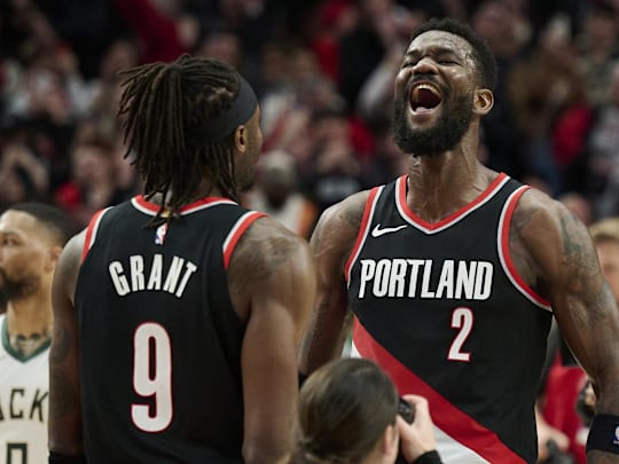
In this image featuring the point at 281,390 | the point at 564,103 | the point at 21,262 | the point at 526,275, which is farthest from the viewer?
the point at 564,103

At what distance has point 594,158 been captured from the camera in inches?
949

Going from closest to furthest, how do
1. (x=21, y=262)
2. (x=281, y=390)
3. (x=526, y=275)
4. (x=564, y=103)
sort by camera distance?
(x=281, y=390) < (x=526, y=275) < (x=21, y=262) < (x=564, y=103)

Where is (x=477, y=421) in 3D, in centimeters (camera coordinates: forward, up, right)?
(896, -60, 53)

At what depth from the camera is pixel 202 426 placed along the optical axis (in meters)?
7.85

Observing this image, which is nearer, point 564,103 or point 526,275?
point 526,275

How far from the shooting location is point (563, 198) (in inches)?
912

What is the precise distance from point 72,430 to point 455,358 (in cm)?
129

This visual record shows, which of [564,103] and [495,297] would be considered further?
[564,103]

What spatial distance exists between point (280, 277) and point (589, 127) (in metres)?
17.2

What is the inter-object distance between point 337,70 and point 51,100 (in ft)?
12.2

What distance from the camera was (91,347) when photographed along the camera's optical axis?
814 cm

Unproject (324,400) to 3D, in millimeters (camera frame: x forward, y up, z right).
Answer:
(7199, -430, 39)

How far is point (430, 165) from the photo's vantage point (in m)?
9.53

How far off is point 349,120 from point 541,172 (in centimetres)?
207

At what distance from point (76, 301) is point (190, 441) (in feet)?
2.17

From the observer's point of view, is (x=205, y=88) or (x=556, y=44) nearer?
(x=205, y=88)

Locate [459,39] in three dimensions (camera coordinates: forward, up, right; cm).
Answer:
(955, 65, 51)

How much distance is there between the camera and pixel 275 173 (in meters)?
21.9

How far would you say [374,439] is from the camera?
7.23 m

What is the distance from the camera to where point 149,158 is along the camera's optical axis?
826 centimetres

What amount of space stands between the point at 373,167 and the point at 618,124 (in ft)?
7.15

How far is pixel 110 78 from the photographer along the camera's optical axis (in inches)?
1029
